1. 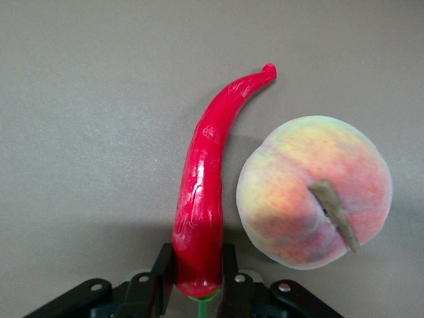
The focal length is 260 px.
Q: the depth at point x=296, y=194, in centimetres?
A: 15.3
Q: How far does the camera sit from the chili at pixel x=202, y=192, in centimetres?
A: 14.4
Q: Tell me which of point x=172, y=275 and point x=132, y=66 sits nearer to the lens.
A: point x=172, y=275
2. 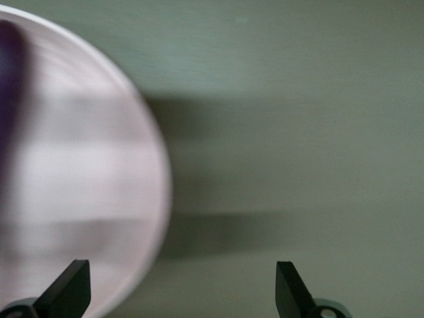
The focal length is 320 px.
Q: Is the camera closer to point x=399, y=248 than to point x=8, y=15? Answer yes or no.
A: No.
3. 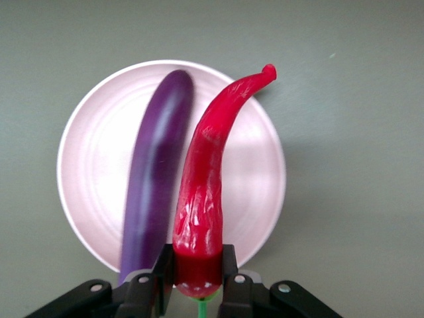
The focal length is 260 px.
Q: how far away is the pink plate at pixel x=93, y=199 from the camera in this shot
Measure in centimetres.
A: 23.8
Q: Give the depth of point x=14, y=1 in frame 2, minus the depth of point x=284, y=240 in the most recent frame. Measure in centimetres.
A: -6.9
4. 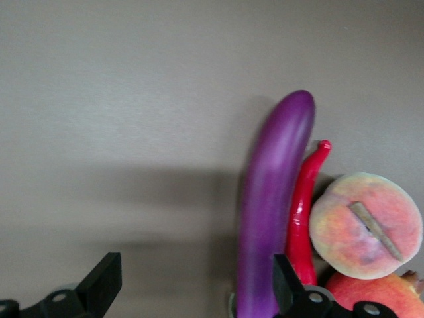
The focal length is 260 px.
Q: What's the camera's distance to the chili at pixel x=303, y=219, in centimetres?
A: 21.4
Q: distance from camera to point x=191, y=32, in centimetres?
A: 20.8
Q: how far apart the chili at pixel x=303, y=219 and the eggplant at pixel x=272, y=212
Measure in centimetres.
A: 4.8
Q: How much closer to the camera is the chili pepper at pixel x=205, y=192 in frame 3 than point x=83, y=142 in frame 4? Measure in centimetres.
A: 5.3
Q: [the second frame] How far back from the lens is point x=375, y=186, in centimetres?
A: 23.9
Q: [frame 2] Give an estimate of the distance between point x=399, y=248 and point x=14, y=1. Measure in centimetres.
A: 32.0
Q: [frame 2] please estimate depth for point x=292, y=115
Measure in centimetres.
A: 21.6
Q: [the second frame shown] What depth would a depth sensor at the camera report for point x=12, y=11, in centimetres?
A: 15.7
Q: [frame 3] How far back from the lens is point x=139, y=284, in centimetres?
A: 11.2
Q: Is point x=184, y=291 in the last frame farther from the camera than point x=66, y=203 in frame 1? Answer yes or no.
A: Yes.
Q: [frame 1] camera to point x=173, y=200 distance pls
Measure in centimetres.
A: 16.6
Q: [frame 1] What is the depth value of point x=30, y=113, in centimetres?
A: 16.0
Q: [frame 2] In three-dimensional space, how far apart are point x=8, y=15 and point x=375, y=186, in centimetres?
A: 26.0
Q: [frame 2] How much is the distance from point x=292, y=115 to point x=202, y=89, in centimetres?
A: 6.4
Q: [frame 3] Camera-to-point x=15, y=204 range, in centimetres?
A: 26.0
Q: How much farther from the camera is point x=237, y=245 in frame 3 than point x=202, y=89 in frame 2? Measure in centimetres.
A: 3.4
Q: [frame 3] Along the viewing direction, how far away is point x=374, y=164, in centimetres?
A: 22.8
